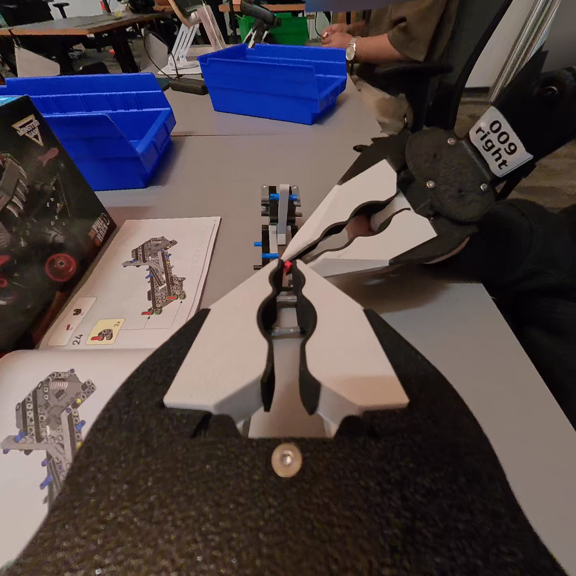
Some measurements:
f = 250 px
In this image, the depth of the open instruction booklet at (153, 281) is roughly 0.265 meters.
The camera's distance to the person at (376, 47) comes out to 0.816 meters.
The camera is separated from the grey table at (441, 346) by 0.213 meters.
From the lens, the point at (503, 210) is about 0.233 meters away.
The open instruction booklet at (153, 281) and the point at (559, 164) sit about 2.987 meters from each other.
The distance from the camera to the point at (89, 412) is 0.167 meters.
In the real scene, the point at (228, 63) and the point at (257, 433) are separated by 0.691 meters, point to point.
